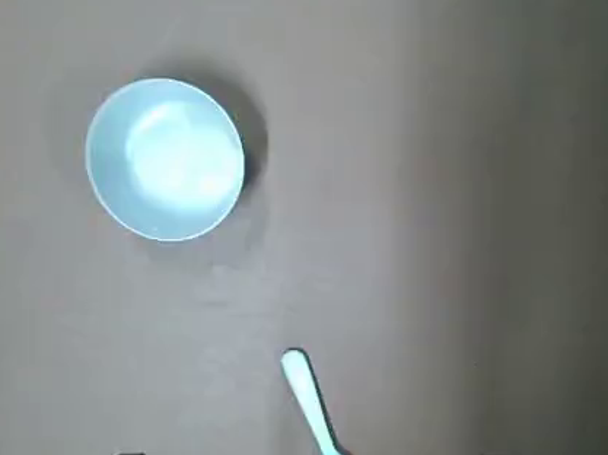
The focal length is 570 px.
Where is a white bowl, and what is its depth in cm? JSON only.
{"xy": [164, 150], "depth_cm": 45.7}
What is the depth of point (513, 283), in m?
0.48
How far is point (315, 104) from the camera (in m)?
0.45
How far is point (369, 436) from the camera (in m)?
0.52
